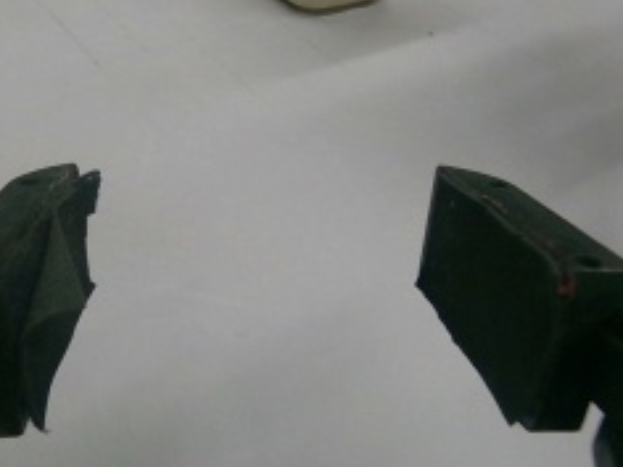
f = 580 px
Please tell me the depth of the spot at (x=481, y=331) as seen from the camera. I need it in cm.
9.8 cm
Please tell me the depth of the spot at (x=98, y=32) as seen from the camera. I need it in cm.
31.6 cm
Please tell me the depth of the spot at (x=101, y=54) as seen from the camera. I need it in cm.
30.2 cm
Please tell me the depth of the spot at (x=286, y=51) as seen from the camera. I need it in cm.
33.6 cm
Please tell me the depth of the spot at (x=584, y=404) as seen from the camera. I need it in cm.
8.7 cm
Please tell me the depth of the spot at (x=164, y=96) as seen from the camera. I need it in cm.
28.7 cm
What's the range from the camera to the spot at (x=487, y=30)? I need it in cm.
39.7 cm
